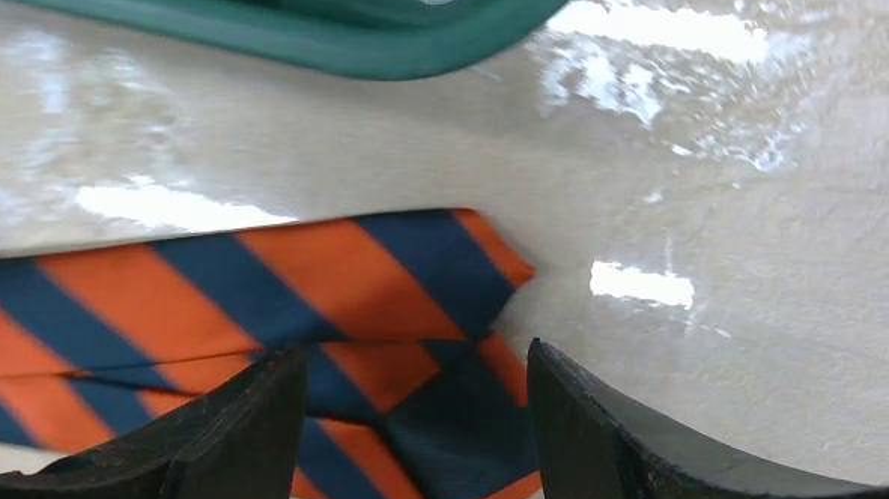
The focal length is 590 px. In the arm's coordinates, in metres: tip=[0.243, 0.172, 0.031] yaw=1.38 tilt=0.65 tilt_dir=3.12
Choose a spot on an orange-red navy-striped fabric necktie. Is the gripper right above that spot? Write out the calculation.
Orange-red navy-striped fabric necktie: at (57, 350)
Spot straight below the gripper: (420, 338)
Error right in the picture ≈ -0.105 m
Error up in the picture ≈ -0.006 m
Picture right, in the arm's axes = (cos(yaw), sin(yaw)) = (cos(1.38), sin(1.38)) = (0.190, 0.982)
Picture up, in the arm's axes = (-sin(yaw), cos(yaw)) = (-0.982, 0.190)
Move = error right · picture right + error up · picture up = -0.105 · (0.190, 0.982) + (-0.006) · (-0.982, 0.190) = (-0.014, -0.104) m
New position = tip + move = (0.243, 0.172) + (-0.014, -0.104) = (0.229, 0.068) m
Distance to move = √((-0.014)² + (-0.104)²) = 0.105 m
Lined up (within 0.02 m)? 0.105 ≥ 0.02, so no
